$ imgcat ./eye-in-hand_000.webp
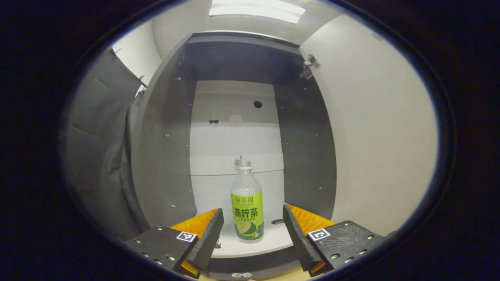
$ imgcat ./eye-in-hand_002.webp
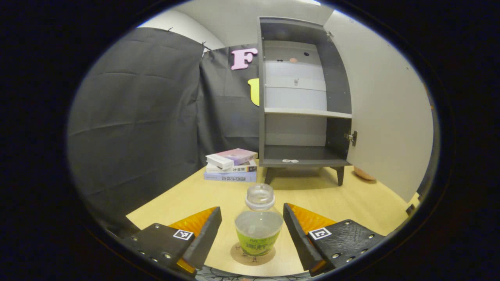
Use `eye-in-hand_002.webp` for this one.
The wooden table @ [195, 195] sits 399 millimetres from the camera.
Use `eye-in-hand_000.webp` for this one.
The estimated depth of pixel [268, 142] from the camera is 475 millimetres.
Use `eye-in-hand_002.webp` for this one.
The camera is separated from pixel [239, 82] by 1002 millimetres.
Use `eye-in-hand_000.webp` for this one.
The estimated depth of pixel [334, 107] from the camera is 210 millimetres.
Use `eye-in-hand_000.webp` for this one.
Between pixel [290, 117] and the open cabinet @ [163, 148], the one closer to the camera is the open cabinet @ [163, 148].
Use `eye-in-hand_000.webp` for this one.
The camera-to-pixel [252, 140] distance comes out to 463 millimetres.
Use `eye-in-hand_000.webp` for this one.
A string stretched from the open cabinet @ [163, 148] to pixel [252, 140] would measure 320 millimetres.
